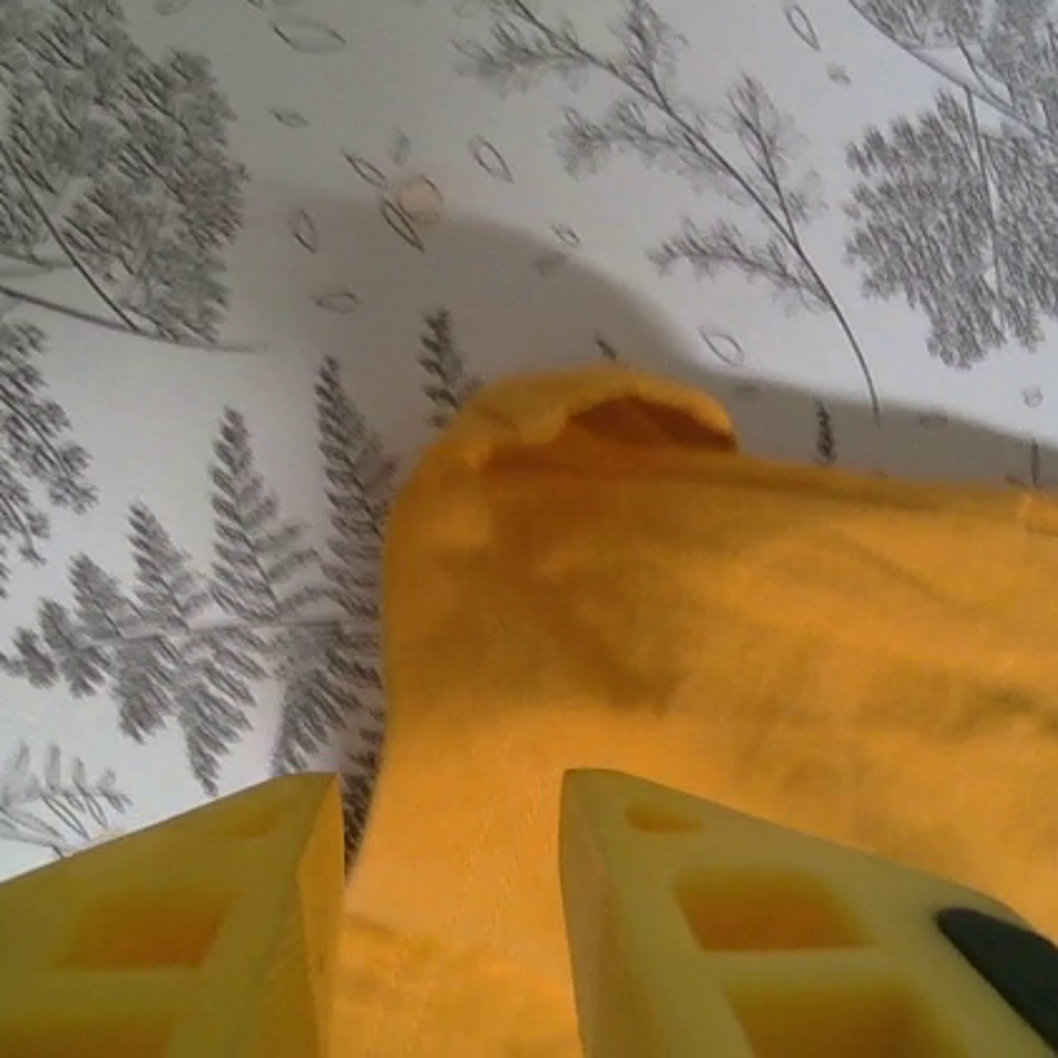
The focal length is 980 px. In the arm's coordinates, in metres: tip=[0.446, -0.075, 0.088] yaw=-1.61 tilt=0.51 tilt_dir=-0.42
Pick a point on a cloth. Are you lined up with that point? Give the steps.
Cloth: pixel (963, 682)
Spot straight below the gripper: (362, 671)
Gap right in the picture ≈ 0.103 m
Gap up in the picture ≈ -0.005 m
Picture right, in the arm's axes = (cos(yaw), sin(yaw)) = (cos(-1.61), sin(-1.61)) = (-0.039, -0.999)
Picture up, in the arm's axes = (-sin(yaw), cos(yaw)) = (0.999, -0.039)
Move = gap right · picture right + gap up · picture up = 0.103 · (-0.039, -0.999) + (-0.005) · (0.999, -0.039) = (-0.009, -0.103) m
Goal = tip + move = (0.446, -0.075) + (-0.009, -0.103) = (0.437, -0.178) m
Distance to move = √((-0.009)² + (-0.103)²) = 0.103 m
Lined up (within 0.02 m)? 0.103 ≥ 0.02, so no
